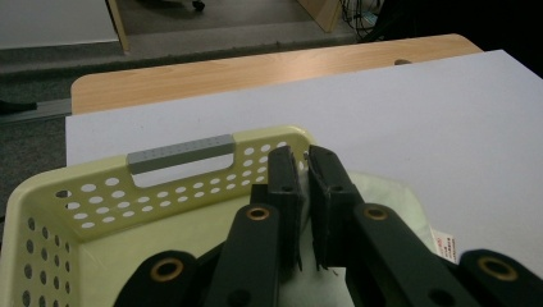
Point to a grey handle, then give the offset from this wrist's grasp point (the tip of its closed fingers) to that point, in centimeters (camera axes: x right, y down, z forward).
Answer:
(179, 154), offset (-7.8, -0.7, 9.3)

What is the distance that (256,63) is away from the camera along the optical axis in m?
0.455

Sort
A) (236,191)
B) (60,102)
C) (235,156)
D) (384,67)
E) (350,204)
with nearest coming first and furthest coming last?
(350,204)
(235,156)
(236,191)
(384,67)
(60,102)

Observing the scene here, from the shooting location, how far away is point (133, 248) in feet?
0.775

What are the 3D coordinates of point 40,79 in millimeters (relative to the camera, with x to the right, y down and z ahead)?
(-945, -302, 1125)

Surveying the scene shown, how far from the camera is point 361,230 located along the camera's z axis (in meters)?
0.066

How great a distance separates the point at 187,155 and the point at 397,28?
1.556 meters

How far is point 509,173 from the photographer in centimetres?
37.1

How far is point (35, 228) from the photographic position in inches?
6.90

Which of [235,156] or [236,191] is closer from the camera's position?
[235,156]

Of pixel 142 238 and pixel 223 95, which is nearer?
pixel 142 238

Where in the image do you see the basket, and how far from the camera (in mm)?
(77, 197), 194 mm

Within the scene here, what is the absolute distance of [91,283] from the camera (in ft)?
0.707

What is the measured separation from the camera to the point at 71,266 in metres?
0.207

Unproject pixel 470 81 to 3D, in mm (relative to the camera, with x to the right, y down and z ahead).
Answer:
(357, -131, 495)

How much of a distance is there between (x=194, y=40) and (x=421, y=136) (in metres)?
1.333

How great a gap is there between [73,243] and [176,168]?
4.30 inches

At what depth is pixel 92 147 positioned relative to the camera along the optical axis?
290 mm

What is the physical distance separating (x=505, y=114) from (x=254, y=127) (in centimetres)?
41.8
